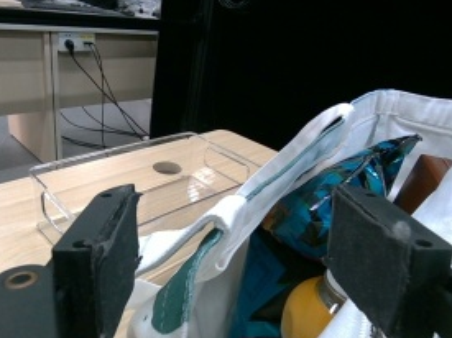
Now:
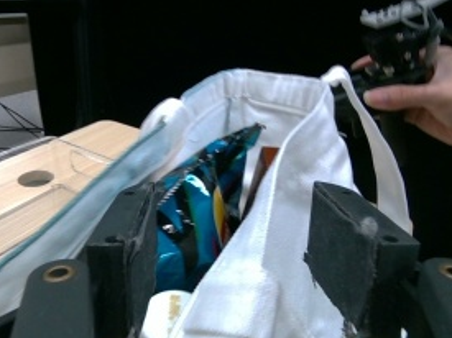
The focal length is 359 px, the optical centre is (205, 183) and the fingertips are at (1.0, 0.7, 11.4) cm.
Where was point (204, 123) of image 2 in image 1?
[354, 133]
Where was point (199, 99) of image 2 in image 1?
[359, 109]
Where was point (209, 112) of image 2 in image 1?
[360, 123]
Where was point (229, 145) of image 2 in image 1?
[392, 148]
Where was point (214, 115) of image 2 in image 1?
[362, 127]
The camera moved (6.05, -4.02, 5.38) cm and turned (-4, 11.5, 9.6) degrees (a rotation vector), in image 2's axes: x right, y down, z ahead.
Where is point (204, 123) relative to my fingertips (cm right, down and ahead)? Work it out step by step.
Match in image 1: (354, 133)
Lens distortion: small
With the camera's turn undone = (354, 133) rotated by (4, -11.5, -9.6) degrees = (265, 93)
Disparity in x = 265 - 204 = 61 px
Pixels from centre = 265 - 205 = 60 px
Depth = (focal length * move right - pixels from centre * move ahead) / disparity = (359 * 6.05 - 60 * 5.38) / 61 = (2171.95 - 322.8) / 61 = 1849.15 / 61 = 30.3 cm
Right of the camera = (x - centre x) * depth / focal length = (204 - 205) * 30.3 / 359 = -0.1 cm
Down from the camera = (y - centre y) * depth / focal length = (123 - 183) * 30.3 / 359 = -5.1 cm
Offset = (right, down, depth) - fingertips = (-0.1, -5.1, 30.3) - (1.0, 0.7, 11.4) = (-1.1, -5.8, 18.9) cm
Between the fingers? no
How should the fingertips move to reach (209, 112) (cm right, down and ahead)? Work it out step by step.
Match in image 1: (360, 123)
Lens distortion: small
With the camera's turn undone = (360, 123) rotated by (4, -11.5, -9.6) degrees = (269, 83)
Disparity in x = 269 - 209 = 60 px
Pixels from centre = 269 - 205 = 64 px
Depth = (focal length * move right - pixels from centre * move ahead) / disparity = (359 * 6.05 - 64 * 5.38) / 60 = (2171.95 - 344.32) / 60 = 1827.63 / 60 = 30.5 cm
Right of the camera = (x - centre x) * depth / focal length = (209 - 205) * 30.5 / 359 = 0.3 cm
Down from the camera = (y - centre y) * depth / focal length = (112 - 183) * 30.5 / 359 = -6.0 cm
Offset = (right, down, depth) - fingertips = (0.3, -6.0, 30.5) - (1.0, 0.7, 11.4) = (-0.7, -6.7, 19.1) cm
Between the fingers? no
